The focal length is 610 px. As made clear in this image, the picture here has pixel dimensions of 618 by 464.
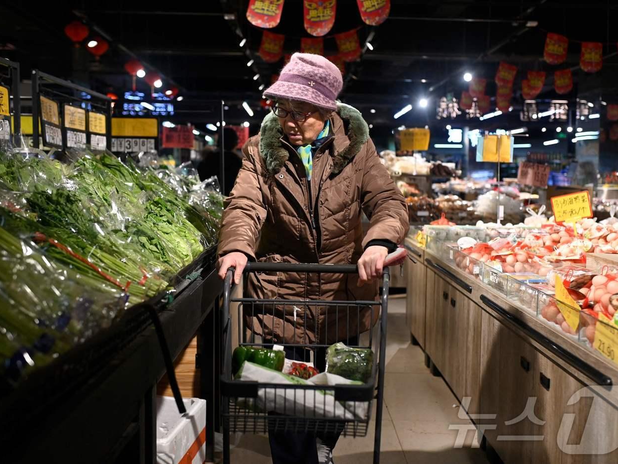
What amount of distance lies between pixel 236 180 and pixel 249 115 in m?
22.9

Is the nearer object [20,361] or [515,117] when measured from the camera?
[20,361]

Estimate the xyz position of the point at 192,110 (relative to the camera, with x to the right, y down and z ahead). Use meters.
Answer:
(-1.05, -1.10, 5.47)

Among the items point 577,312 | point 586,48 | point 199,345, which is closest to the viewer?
point 577,312

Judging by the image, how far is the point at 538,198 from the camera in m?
9.97

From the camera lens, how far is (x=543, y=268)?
3.49 meters

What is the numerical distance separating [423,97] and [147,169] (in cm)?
1755

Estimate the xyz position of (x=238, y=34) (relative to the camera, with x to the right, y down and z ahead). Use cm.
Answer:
(-127, -356, 1096)

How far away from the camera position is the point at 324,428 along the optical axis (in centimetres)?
160

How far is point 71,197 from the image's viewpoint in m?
2.22

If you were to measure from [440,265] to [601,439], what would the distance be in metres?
2.61

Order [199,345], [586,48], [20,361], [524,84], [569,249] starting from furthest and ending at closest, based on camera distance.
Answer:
[524,84], [586,48], [569,249], [199,345], [20,361]

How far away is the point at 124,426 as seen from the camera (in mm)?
1574

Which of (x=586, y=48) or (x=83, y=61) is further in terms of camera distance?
(x=83, y=61)

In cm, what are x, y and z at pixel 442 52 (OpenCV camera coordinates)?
(311, -418, 1424)

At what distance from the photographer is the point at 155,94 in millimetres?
11886

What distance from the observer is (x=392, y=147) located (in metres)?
31.3

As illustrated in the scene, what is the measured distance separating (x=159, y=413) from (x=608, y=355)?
1810mm

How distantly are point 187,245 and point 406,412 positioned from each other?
81.9 inches

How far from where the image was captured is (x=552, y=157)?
25070 millimetres

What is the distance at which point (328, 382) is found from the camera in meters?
1.65

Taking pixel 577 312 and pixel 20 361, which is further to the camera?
pixel 577 312

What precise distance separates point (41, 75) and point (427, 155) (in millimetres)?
29258
